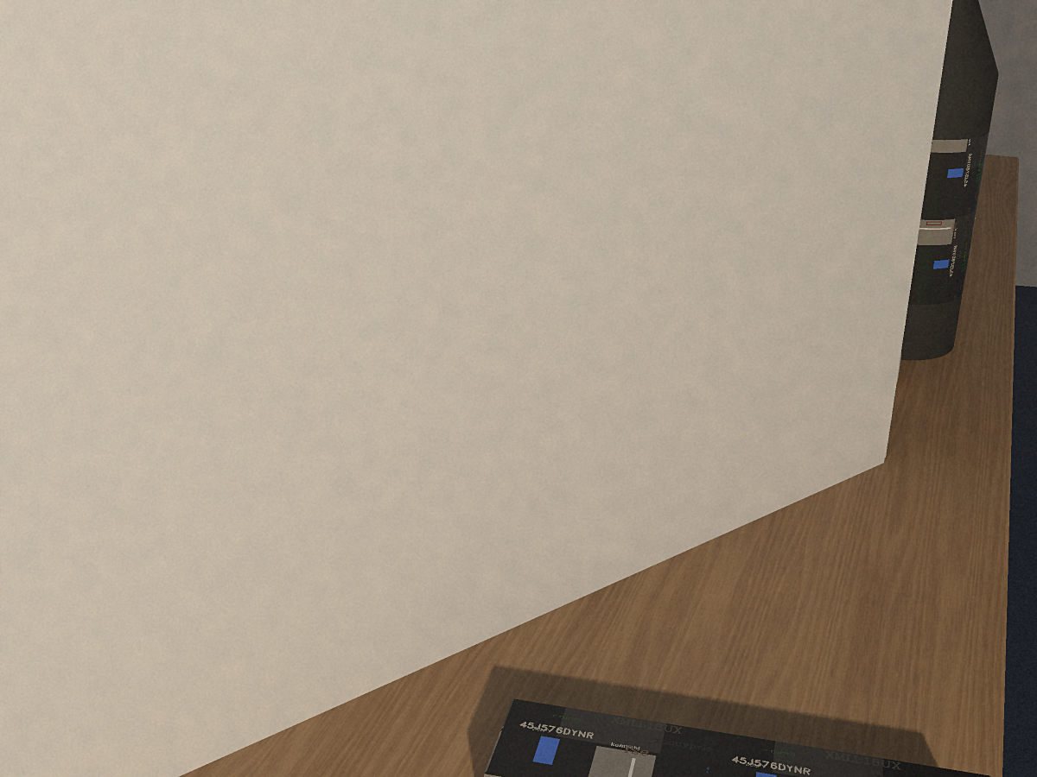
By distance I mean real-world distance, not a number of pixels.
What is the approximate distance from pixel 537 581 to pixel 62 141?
0.297m

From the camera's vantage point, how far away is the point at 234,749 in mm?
514

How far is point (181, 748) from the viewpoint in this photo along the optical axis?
497mm

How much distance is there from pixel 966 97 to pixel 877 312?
0.651 feet

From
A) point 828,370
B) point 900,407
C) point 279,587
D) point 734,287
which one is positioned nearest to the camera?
point 279,587

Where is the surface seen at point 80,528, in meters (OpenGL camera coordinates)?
(-0.148, -0.048, -0.438)

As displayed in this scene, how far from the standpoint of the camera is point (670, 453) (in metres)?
0.617

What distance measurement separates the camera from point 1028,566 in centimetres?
217.3

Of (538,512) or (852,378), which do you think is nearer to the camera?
(538,512)

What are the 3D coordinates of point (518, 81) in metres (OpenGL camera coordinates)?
(0.000, 0.115, -0.486)

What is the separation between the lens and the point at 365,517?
514mm

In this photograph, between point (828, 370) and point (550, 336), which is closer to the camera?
point (550, 336)

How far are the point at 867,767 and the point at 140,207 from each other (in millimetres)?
315

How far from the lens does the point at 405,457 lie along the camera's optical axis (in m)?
0.516

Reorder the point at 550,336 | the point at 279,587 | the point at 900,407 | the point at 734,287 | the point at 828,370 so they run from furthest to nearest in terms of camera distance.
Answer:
1. the point at 900,407
2. the point at 828,370
3. the point at 734,287
4. the point at 550,336
5. the point at 279,587

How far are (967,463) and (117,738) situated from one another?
1.601 feet

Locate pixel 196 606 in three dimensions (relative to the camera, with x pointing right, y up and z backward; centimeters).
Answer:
(-11.9, -8.1, -47.9)

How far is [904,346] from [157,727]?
56.7cm

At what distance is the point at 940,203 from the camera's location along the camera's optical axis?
0.822 m

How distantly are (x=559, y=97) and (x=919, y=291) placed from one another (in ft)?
1.406

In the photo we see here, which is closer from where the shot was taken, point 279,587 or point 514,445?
point 279,587

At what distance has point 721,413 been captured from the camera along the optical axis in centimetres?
63.0

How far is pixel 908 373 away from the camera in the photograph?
0.849 m
